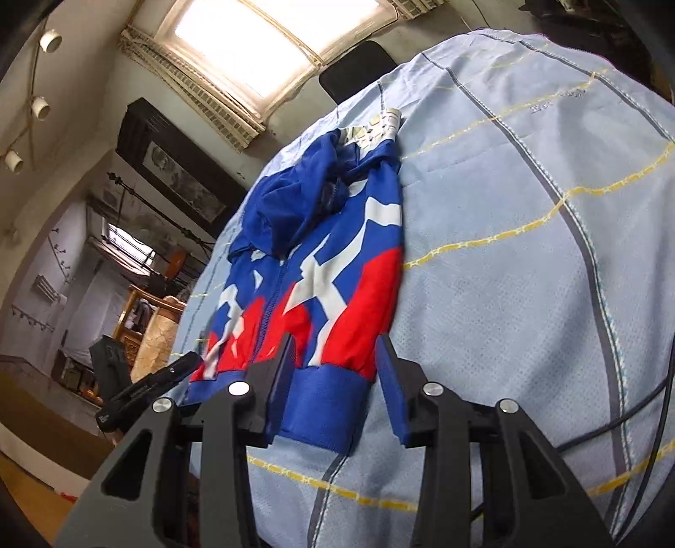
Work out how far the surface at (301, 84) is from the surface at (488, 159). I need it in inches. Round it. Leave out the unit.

60

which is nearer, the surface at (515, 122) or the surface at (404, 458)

surface at (404, 458)

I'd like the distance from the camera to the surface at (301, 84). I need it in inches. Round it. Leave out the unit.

49

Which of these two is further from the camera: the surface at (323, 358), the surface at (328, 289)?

surface at (328, 289)

